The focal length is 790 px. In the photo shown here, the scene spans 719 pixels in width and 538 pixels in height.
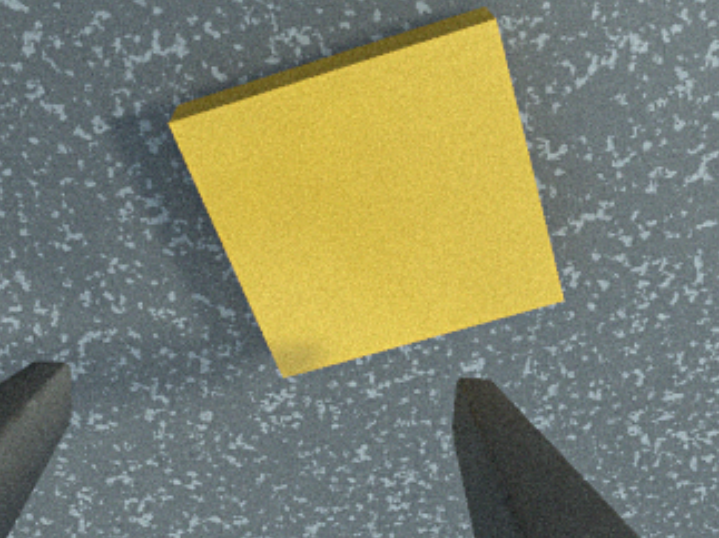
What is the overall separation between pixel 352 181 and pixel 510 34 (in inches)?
1.51

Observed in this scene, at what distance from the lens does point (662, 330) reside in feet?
0.56

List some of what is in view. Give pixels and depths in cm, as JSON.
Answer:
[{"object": "tile", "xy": [375, 194], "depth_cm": 14.1}]

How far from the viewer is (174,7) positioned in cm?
13.2

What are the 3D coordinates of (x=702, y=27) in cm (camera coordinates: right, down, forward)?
(6.1, -4.3, 13.7)

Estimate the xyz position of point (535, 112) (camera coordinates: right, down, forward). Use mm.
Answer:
(33, -30, 144)

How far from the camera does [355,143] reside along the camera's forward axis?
136 mm

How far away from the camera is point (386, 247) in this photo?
0.483ft

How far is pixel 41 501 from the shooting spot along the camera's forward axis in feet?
0.63

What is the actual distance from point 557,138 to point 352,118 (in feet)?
0.14

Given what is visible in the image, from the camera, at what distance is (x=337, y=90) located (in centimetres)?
13.1

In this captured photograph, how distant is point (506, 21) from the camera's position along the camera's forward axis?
0.444 ft

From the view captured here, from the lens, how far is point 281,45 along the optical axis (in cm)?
13.6
